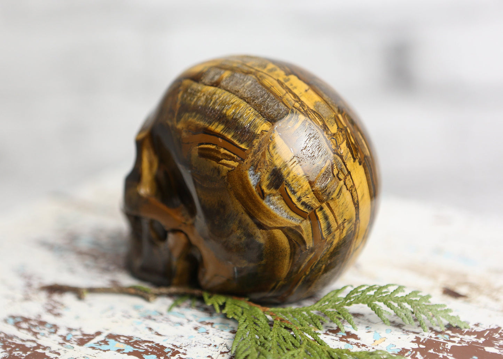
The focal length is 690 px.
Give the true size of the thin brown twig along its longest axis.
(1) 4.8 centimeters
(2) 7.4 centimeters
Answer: 2
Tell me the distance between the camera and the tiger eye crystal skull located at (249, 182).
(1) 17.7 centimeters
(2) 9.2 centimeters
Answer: 1
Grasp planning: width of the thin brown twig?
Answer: 0.4 centimeters
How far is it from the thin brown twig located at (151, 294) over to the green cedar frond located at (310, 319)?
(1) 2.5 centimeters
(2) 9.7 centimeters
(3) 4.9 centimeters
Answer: 3
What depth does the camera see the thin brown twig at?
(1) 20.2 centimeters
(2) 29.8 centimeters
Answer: 1
